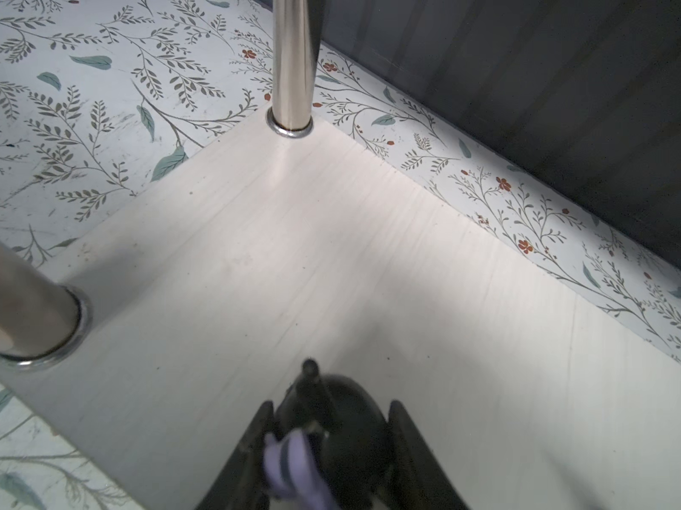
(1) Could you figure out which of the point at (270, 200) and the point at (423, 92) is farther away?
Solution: The point at (423, 92), I'd say.
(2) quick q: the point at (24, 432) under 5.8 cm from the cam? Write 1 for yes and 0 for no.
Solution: 0
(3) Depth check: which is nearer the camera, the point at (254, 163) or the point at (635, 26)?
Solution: Should be the point at (254, 163).
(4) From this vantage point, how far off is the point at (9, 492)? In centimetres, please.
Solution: 12.7 cm.
